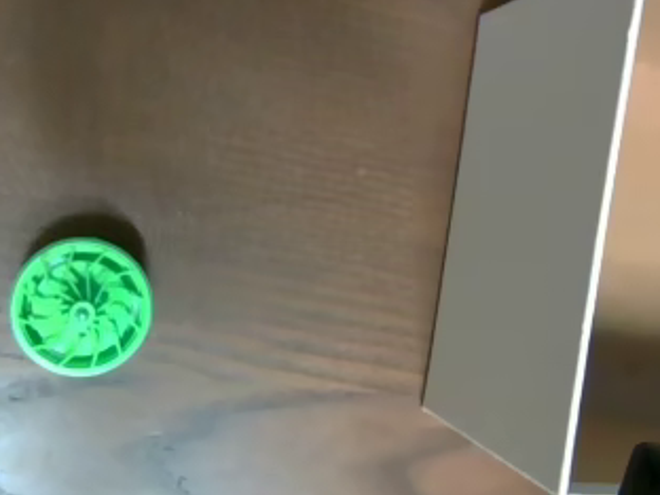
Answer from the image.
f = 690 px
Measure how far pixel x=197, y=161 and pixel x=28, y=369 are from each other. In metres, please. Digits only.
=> 0.108
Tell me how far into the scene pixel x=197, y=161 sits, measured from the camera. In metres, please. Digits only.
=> 0.284
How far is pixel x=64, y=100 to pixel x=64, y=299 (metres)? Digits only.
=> 0.080
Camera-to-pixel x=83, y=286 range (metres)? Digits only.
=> 0.248
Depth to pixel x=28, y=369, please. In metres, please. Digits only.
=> 0.267
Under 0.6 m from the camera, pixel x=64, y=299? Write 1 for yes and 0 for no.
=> 1
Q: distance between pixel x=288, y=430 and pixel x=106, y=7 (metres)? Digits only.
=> 0.195
